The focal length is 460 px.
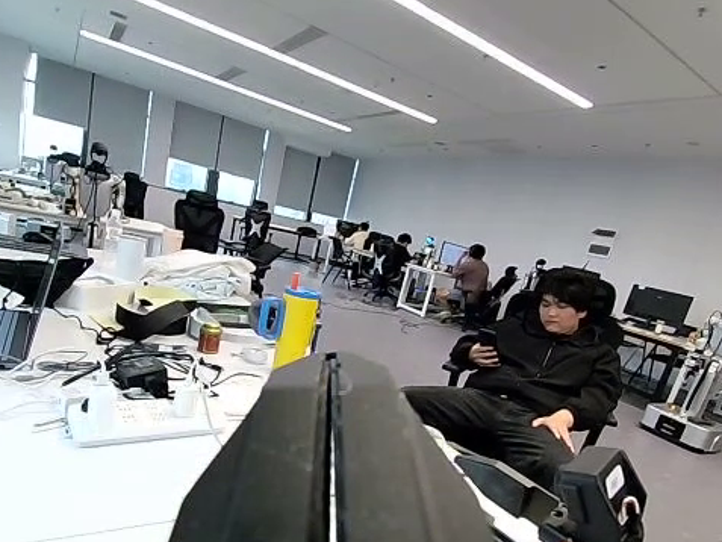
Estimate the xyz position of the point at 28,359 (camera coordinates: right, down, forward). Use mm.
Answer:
(-611, 160, 786)

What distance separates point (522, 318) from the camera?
2057 millimetres

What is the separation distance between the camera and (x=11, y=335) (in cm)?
85.7

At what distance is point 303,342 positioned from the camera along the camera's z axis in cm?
101.7

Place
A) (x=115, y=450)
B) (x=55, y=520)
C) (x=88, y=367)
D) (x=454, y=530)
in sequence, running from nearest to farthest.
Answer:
(x=454, y=530), (x=55, y=520), (x=115, y=450), (x=88, y=367)

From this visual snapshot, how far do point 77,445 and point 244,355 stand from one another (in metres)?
0.509

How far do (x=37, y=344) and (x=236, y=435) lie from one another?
3.356 feet

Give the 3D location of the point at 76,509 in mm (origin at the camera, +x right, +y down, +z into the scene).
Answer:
(-318, 265, 461)

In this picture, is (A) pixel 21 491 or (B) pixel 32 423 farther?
(B) pixel 32 423

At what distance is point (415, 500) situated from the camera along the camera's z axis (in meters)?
0.058

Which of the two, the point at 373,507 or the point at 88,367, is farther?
the point at 88,367

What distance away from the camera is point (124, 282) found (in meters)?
1.326

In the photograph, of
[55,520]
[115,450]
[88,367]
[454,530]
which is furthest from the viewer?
[88,367]

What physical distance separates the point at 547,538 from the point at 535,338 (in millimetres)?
1816

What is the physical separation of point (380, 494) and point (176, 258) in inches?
68.83

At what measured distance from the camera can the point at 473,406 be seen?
158.6cm

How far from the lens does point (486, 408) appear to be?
1.603 meters

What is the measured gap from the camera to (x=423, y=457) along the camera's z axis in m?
0.065

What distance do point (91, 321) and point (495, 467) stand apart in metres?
1.081

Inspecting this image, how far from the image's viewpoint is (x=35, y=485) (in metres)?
0.485

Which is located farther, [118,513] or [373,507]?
[118,513]

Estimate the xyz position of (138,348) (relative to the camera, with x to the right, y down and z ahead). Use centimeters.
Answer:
(-49.6, 17.2, 97.3)

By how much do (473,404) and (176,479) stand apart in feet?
4.033
